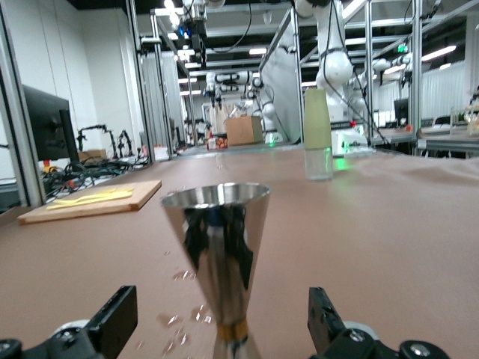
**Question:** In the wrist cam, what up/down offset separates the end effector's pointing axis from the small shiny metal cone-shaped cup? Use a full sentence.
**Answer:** The tool-frame vertical offset from the gripper line to the small shiny metal cone-shaped cup comes out to 4.7 centimeters up.

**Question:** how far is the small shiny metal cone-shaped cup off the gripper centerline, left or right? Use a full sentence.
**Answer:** Measured sideways from the fingers, the position of the small shiny metal cone-shaped cup is 0.1 centimeters left.

